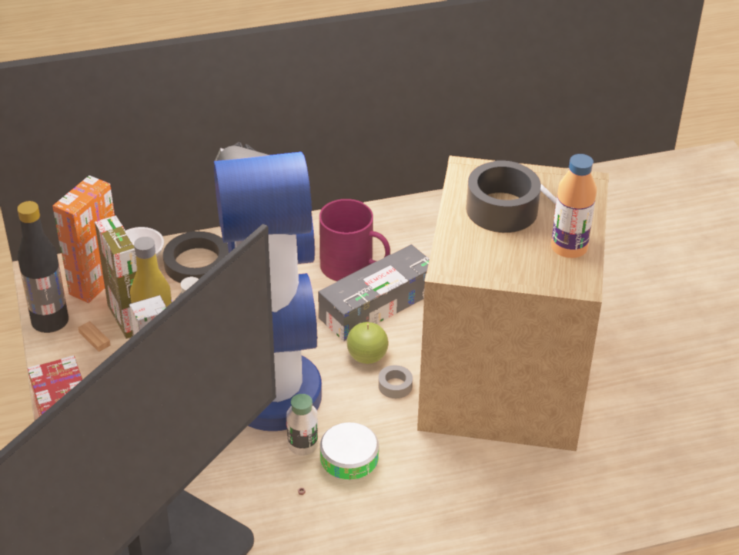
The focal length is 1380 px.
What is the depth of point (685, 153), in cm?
255.8
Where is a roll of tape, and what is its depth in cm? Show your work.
Pixel: (392, 388)
Opposite edges: (378, 381), (412, 381)
Size in pixels = 412 − 378 = 34 px
Physical size ≈ 5.1 cm
Depth = focal length × physical size ÷ size in pixels = 1380 × 5.1 ÷ 34 = 207.0 cm
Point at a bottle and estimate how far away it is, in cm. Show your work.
Pixel: (40, 274)
Opposite edges: (20, 270), (59, 263)
Size in pixels = √((59 − 20)² + (270 − 263)²) = 40 px
Physical size ≈ 5.9 cm
Depth = focal length × physical size ÷ size in pixels = 1380 × 5.9 ÷ 40 = 203.6 cm
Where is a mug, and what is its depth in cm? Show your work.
Pixel: (347, 238)
Opposite edges: (328, 203), (361, 268)
Size in pixels = √((361 − 328)² + (268 − 203)²) = 73 px
Physical size ≈ 12.1 cm
Depth = focal length × physical size ÷ size in pixels = 1380 × 12.1 ÷ 73 = 228.7 cm
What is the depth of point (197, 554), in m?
1.862
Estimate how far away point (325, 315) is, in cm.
219.4
